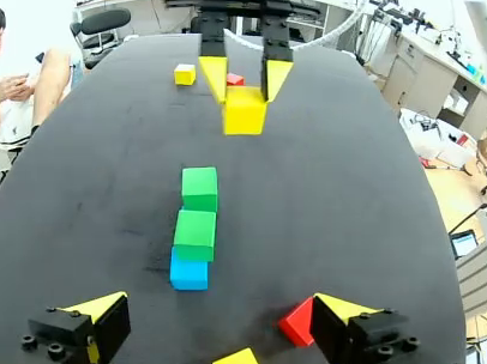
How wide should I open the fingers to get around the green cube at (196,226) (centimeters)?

about 2.9 centimeters

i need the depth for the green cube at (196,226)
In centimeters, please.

about 19.4 centimeters

